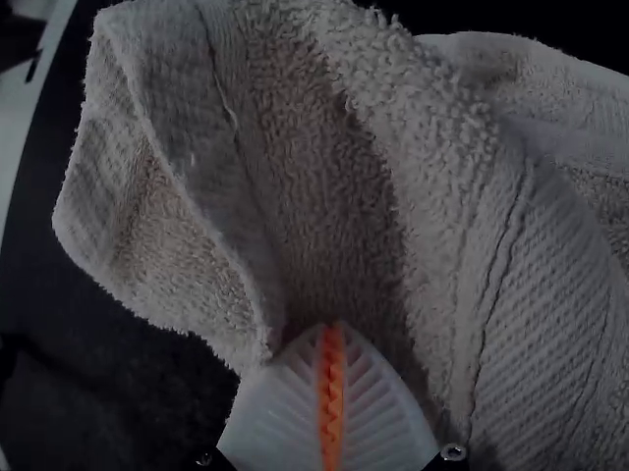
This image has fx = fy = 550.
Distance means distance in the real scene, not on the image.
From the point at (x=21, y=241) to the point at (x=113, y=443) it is 0.249 m.
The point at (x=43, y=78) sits 0.534 m from the camera.
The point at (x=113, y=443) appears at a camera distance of 0.269 m.
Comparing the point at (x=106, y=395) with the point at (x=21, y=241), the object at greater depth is the point at (x=21, y=241).
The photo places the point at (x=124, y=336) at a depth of 0.271 m.
